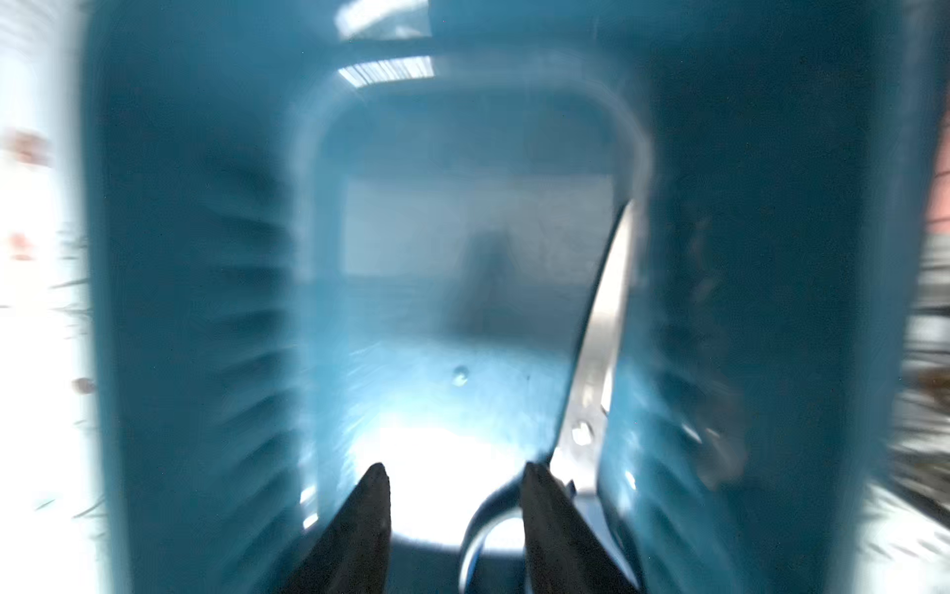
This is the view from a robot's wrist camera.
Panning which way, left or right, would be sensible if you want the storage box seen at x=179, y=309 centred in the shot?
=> left
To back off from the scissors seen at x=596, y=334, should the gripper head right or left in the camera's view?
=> left
